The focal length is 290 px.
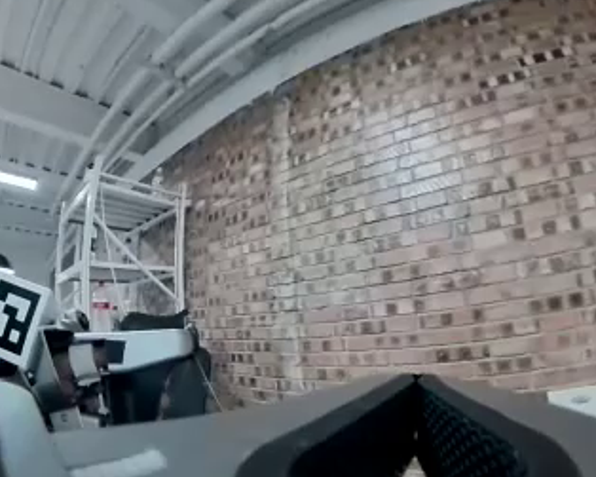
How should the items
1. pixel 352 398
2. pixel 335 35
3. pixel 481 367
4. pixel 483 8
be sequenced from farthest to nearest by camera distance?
pixel 335 35
pixel 483 8
pixel 481 367
pixel 352 398

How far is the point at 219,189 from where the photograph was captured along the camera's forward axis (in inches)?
70.65

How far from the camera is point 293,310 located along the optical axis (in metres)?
1.29

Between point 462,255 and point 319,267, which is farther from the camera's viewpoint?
point 319,267

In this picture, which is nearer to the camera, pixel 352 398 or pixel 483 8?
pixel 352 398

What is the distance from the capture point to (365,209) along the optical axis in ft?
3.64

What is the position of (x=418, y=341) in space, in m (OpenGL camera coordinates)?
(0.393, -0.362, -0.903)

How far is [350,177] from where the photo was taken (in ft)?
3.87

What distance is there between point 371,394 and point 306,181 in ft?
4.21

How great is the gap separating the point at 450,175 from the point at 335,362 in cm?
85.3

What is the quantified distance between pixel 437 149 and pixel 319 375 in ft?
3.35

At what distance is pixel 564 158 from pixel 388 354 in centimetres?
93.2

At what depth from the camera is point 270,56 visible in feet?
5.62

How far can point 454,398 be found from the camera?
74 mm

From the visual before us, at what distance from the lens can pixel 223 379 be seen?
1.60 metres

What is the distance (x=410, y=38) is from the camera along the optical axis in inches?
42.59

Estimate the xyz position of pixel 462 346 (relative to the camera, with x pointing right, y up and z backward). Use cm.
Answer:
(50.8, -36.6, -79.8)

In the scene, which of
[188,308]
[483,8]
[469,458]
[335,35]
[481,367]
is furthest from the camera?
[188,308]

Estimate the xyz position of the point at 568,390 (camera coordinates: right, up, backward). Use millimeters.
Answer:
(757, -486, -541)

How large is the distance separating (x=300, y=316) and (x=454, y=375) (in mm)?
679

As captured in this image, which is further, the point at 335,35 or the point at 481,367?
the point at 335,35

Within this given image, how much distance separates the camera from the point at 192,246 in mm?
1911

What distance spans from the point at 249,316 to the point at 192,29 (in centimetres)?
149.0
